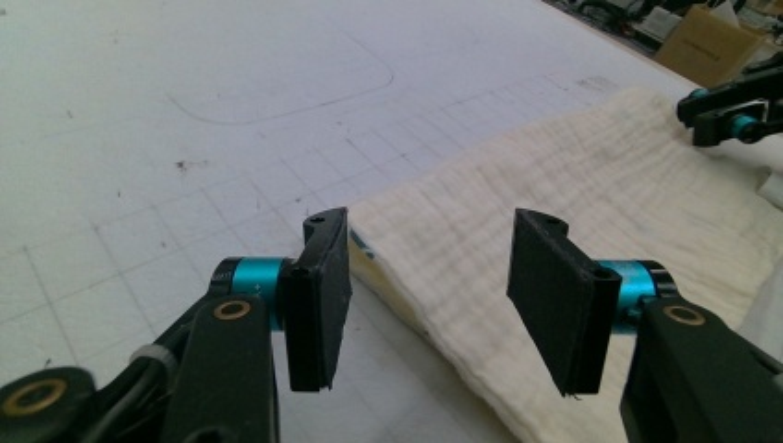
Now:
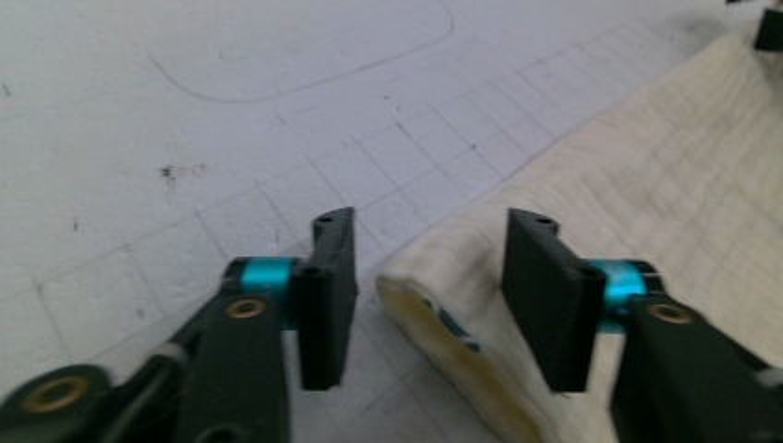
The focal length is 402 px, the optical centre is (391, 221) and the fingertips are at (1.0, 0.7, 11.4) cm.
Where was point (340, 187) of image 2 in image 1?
[304, 177]
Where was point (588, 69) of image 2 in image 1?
[497, 107]
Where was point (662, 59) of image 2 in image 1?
[557, 103]
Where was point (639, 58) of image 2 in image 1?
[539, 101]
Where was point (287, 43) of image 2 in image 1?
[267, 88]
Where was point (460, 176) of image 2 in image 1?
[392, 172]
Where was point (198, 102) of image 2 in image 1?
[202, 123]
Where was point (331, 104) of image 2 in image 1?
[298, 126]
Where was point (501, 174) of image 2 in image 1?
[422, 171]
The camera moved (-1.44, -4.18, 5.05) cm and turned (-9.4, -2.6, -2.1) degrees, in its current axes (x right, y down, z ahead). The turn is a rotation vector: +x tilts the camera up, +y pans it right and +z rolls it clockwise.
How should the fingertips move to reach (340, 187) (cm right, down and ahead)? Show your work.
Match in image 1: (304, 177)
Lens distortion: small
Corrected for the turn = (304, 177) rotated by (9.4, 2.6, 2.1) degrees = (323, 106)
Disparity in y = 106 - 187 = -81 px
Pixels from centre = 106 - 221 = -115 px
Depth = (focal length * move down - pixels from centre * move ahead) / disparity = (402 * (-4.18) - (-115) * 5.05) / (-81) = (-1680.36 - (-580.75)) / (-81) = -1099.61 / (-81) = 13.6 cm
Right of the camera = (x - centre x) * depth / focal length = (340 - 391) * 13.6 / 402 = -1.7 cm
Down from the camera = (y - centre y) * depth / focal length = (187 - 221) * 13.6 / 402 = -1.2 cm
Offset = (right, down, depth) - fingertips = (-1.7, -1.2, 13.6) - (1.0, 0.7, 11.4) = (-2.7, -1.9, 2.2) cm
Between the fingers? no
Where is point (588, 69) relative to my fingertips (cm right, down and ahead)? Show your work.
Match in image 1: (497, 107)
Lens distortion: small
Corrected for the turn = (497, 107) rotated by (9.4, 2.6, 2.1) degrees = (530, 34)
Disparity in x = 530 - 588 = -58 px
Pixels from centre = 530 - 391 = 139 px
Depth = (focal length * move right - pixels from centre * move ahead) / disparity = (402 * (-1.44) - 139 * 5.05) / (-58) = (-578.88 - 701.95) / (-58) = -1280.83 / (-58) = 22.1 cm
Right of the camera ≈ 10.9 cm
Down from the camera ≈ -8.5 cm
Offset = (right, down, depth) - fingertips = (10.9, -8.5, 22.1) - (1.0, 0.7, 11.4) = (9.9, -9.2, 10.7) cm
Between the fingers? no
